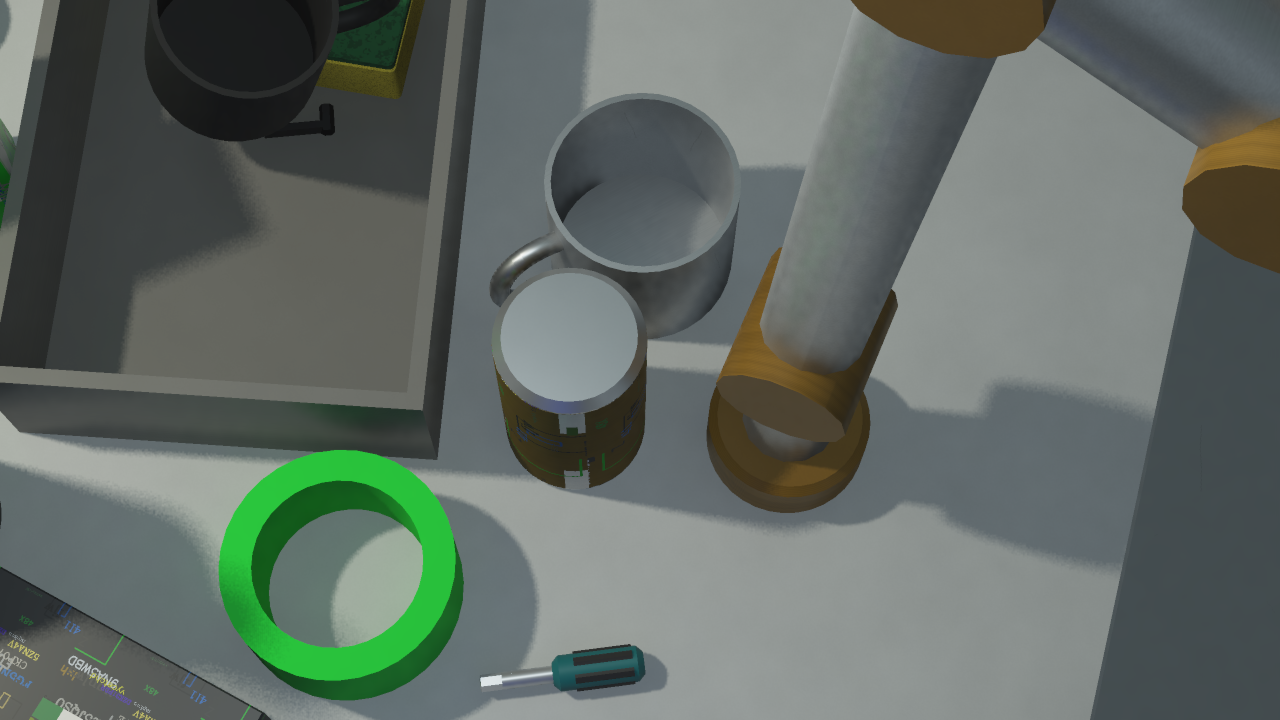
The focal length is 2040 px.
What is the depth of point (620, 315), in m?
0.86
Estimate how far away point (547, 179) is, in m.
0.92
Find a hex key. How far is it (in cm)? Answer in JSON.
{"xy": [310, 126], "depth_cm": 101.6}
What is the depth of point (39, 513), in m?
0.96
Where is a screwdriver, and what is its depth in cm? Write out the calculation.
Pixel: (576, 671)
Opposite edges: (480, 683), (643, 662)
Size in pixels = √((643 − 480)² + (683 − 662)²) = 164 px
Real size ≈ 7.5 cm
Depth = focal length × real size / size in pixels = 2040 × 7.5 / 164 = 93.3 cm
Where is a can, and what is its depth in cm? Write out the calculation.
Pixel: (572, 376)
Opposite edges: (498, 387), (646, 369)
Size in pixels = √((646 − 498)² + (387 − 369)²) = 149 px
Real size ≈ 6.3 cm
Depth = focal length × real size / size in pixels = 2040 × 6.3 / 149 = 86.3 cm
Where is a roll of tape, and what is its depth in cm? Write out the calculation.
Pixel: (305, 503)
Opposite edges: (286, 464), (398, 687)
Size in pixels = √((398 − 286)² + (687 − 464)²) = 250 px
Real size ≈ 11.2 cm
Depth = focal length × real size / size in pixels = 2040 × 11.2 / 250 = 91.4 cm
